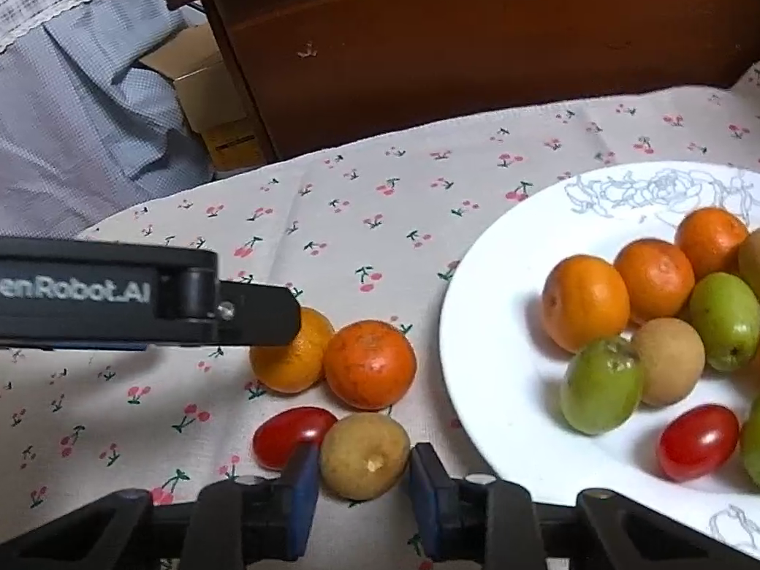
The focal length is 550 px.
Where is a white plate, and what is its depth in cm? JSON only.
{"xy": [479, 313], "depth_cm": 19.8}
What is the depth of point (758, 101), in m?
0.267
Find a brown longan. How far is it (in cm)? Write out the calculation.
Position in the image: (364, 455)
Edge pixels: (365, 413), (365, 501)
Apparent size = 501 - 413 = 88 px
Real size ≈ 2.5 cm
Distance = focal length · real size / apparent size = 550 · 2.5 / 88 = 15.6 cm
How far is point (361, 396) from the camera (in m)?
0.186
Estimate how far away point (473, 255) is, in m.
0.220
